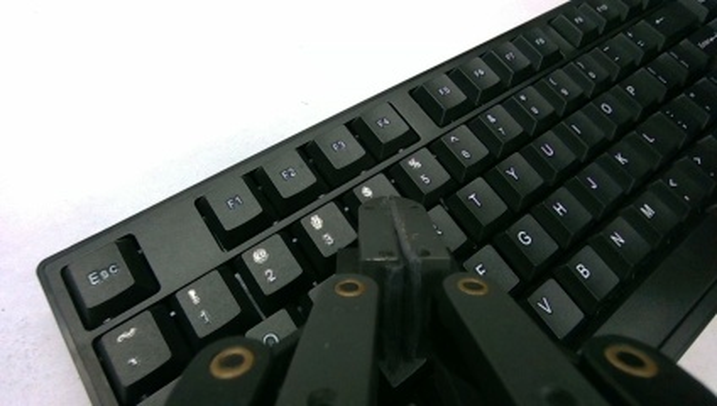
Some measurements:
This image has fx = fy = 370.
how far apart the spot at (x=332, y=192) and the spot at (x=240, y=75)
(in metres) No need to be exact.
0.08 m.
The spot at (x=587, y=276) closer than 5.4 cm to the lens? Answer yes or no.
No.
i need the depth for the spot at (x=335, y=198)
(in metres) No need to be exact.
0.12 m.
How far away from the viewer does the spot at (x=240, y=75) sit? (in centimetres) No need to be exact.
16 cm.
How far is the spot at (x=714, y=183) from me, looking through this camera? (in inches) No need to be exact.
5 in.
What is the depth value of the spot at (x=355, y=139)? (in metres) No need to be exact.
0.12 m.
